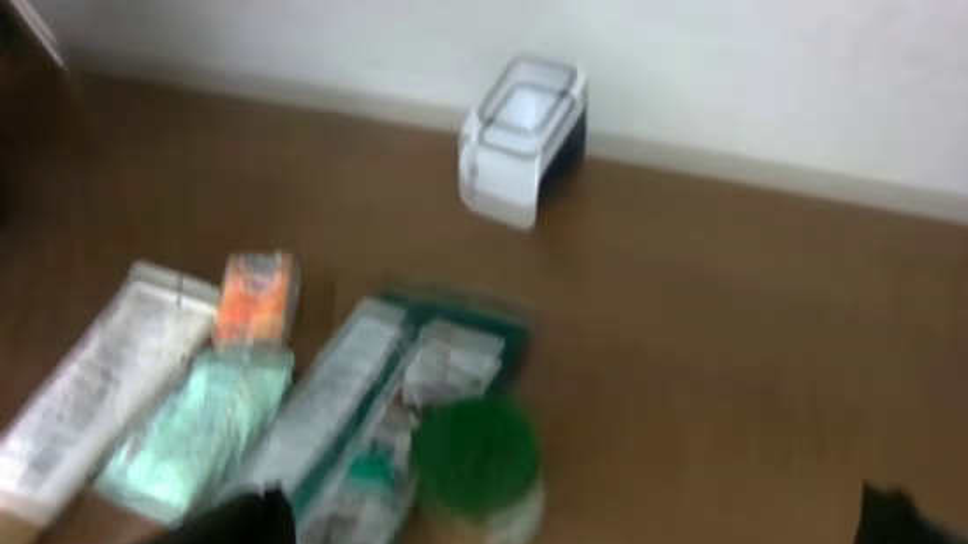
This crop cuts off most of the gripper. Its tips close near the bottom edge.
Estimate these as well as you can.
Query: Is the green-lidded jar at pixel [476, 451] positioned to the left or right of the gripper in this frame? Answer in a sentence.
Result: Compared with the jaws, the green-lidded jar at pixel [476, 451] is off to the left.
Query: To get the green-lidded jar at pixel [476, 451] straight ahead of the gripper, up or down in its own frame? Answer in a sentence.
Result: In gripper coordinates, pointing straight at the green-lidded jar at pixel [476, 451] requires the gripper to move down.
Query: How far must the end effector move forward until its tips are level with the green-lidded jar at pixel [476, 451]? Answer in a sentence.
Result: In the gripper's forward direction, the gap from the tips to the green-lidded jar at pixel [476, 451] measures 16.5 centimetres.
